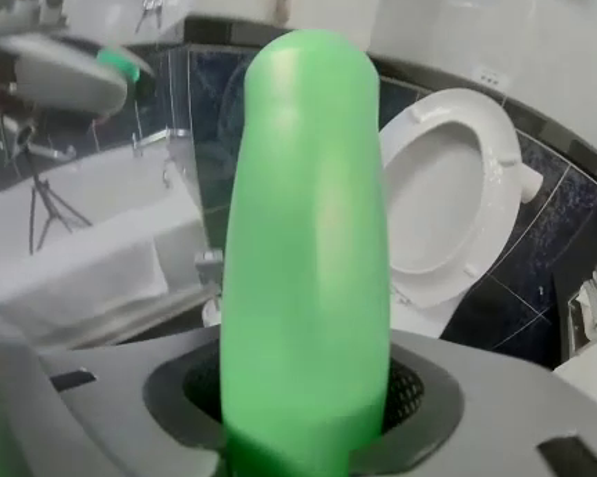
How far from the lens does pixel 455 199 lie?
0.355 metres

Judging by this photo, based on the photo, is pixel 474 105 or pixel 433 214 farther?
pixel 433 214

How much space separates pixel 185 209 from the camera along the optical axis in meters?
0.611

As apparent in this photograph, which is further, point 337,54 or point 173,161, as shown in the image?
point 173,161

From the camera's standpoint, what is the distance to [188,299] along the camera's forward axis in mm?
735

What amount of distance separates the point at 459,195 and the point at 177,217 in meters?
0.734

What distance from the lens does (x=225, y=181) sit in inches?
21.37

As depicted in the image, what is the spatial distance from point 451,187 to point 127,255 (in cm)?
82.2

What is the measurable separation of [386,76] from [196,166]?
64.4 centimetres

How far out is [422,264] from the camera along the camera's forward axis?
0.401 m

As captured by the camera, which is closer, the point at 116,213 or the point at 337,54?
the point at 337,54

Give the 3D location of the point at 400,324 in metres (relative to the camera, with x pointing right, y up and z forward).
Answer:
(0.233, -0.205, 0.445)

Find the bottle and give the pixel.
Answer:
(304, 267)

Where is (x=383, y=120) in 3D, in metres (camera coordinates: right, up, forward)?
(0.291, 0.396, 0.605)

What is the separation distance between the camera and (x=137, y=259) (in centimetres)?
52.6

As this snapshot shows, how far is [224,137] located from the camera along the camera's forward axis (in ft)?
1.505

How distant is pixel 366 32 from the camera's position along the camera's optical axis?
0.460 meters

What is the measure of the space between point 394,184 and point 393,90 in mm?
371
